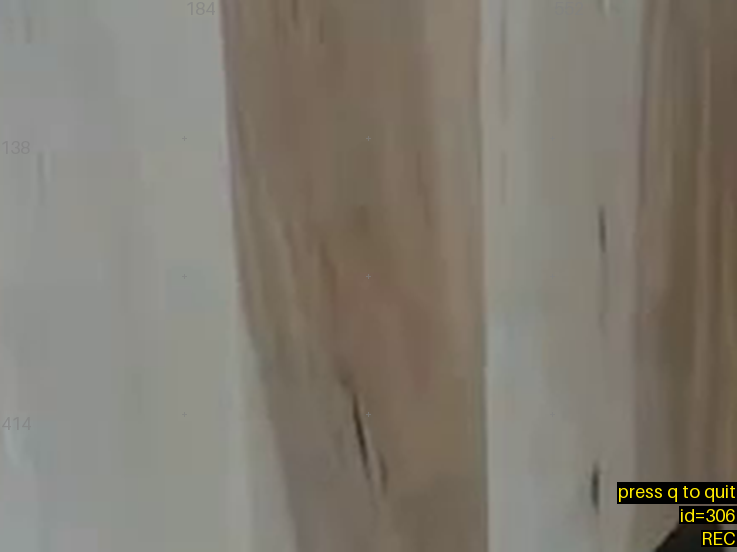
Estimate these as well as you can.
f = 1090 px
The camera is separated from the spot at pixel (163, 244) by 8.1 inches.
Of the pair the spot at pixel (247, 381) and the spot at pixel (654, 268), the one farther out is the spot at pixel (247, 381).
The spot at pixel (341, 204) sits 7.7 inches from the camera.
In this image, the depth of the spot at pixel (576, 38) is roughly 7.0 inches.
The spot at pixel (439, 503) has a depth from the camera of 7.6 inches.
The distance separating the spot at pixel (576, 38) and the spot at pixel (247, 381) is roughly 3.3 inches.
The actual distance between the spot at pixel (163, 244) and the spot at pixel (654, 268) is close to 3.4 inches.
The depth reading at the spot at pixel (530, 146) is 7.2 inches.
